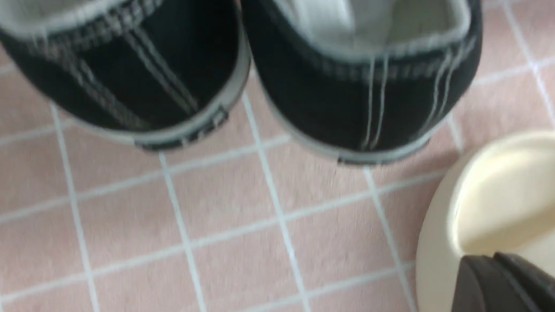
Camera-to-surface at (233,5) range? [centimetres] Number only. 13.6
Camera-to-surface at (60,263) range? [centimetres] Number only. 23.5
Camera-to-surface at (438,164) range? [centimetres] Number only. 22.9
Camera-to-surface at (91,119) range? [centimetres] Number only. 12.7
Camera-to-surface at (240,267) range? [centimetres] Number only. 22.7
